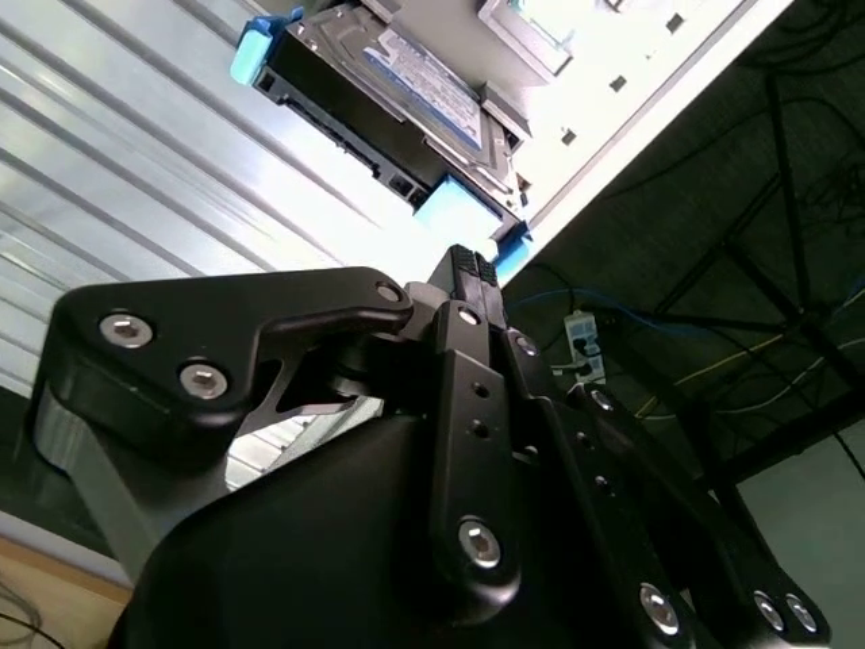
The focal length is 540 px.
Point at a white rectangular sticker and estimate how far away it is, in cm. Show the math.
Pixel: (407, 66)
Opposite edges: (378, 40), (480, 127)
Apparent size = sqrt((480 - 378)^2 + (127 - 40)^2) = 134 px
Physical size: about 5.8 cm
Distance from the camera = focal length * physical size / apparent size = 540 * 5.8 / 134 = 23.4 cm
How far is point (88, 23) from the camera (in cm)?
30.5
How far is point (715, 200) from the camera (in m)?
1.175
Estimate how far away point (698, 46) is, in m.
0.297
